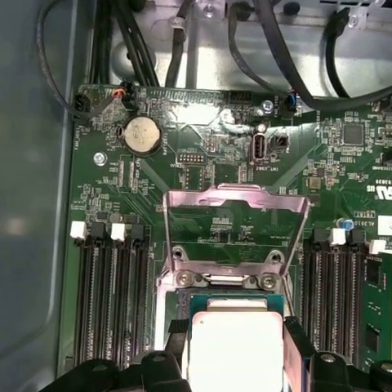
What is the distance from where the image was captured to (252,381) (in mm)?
141

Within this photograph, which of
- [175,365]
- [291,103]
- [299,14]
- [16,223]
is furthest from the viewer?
[299,14]

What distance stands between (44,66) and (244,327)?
0.491 ft

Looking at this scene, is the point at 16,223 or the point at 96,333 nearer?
the point at 16,223

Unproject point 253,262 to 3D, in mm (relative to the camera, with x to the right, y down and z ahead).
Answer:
(33, 38, 181)

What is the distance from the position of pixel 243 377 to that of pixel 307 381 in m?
0.047

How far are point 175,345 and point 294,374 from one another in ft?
0.154

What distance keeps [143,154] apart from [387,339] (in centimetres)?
15.7

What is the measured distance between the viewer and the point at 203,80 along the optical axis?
204 millimetres

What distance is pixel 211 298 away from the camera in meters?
0.151

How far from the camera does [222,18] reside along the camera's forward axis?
0.206m

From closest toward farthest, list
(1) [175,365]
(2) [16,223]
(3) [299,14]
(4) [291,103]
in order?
(1) [175,365], (2) [16,223], (4) [291,103], (3) [299,14]

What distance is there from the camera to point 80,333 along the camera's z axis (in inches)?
7.05

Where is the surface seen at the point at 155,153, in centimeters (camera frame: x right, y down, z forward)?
(-2.3, -2.4, 18.8)

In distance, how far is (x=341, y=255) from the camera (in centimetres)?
17.5

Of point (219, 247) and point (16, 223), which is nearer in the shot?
point (16, 223)

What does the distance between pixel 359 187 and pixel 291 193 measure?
40 millimetres

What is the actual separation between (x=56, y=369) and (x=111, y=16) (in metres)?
0.213

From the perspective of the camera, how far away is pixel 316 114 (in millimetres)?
187

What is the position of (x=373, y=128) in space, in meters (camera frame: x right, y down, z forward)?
(0.106, -0.041, 0.186)

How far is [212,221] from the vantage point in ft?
0.604

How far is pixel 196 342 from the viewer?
143 millimetres

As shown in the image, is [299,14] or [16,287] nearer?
[16,287]
